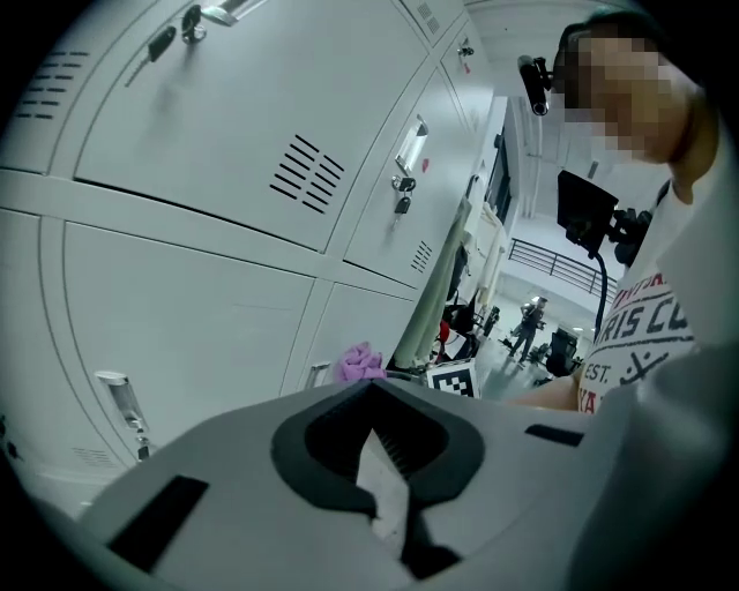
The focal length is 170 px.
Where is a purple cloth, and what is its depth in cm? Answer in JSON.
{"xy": [358, 364], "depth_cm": 26.3}
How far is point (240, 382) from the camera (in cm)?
18.5
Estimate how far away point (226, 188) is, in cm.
10.9
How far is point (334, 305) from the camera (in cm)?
25.5
